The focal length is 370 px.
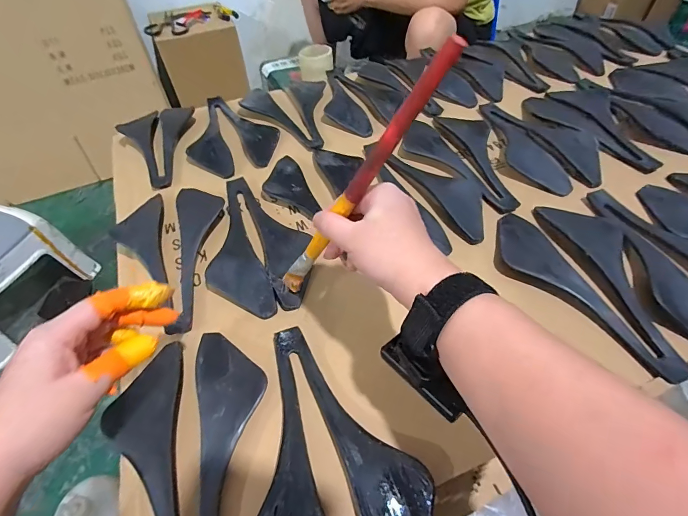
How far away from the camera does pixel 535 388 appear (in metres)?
0.175

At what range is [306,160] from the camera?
575mm

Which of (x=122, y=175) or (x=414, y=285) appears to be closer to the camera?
(x=414, y=285)

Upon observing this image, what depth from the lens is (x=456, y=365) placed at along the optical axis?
0.219m

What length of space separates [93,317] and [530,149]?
53.5 centimetres

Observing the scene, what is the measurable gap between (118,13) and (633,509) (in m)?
1.434

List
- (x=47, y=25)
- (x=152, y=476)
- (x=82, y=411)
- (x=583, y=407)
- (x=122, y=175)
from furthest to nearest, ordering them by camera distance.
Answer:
(x=47, y=25) → (x=122, y=175) → (x=152, y=476) → (x=82, y=411) → (x=583, y=407)

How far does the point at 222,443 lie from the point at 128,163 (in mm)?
534

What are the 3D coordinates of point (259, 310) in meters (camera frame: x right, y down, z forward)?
(-0.091, 0.056, 0.402)

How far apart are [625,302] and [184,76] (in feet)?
4.218

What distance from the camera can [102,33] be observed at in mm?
1063

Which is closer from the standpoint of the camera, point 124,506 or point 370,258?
point 370,258

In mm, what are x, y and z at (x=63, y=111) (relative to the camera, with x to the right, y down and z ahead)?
(-829, -434, 1105)

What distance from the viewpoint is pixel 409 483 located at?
0.956 feet

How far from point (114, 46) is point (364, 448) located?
4.264 feet

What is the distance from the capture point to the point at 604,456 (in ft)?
0.490

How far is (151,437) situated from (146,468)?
23mm

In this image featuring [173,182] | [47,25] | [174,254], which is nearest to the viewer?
[174,254]

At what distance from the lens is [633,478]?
14.0cm

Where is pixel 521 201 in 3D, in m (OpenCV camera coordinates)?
(0.234, -0.075, 0.492)

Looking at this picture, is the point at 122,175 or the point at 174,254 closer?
the point at 174,254

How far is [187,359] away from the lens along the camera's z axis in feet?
1.245

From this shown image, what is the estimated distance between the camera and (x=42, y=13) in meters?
1.004
